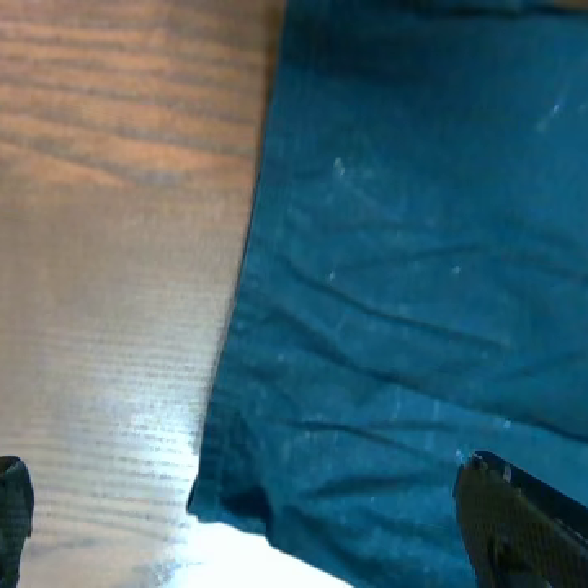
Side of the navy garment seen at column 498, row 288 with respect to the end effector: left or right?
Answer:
right
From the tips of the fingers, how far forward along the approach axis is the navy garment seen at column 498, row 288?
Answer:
approx. 0.154 m
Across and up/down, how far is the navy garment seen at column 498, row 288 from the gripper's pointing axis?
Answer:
right 0.120 m, down 0.034 m
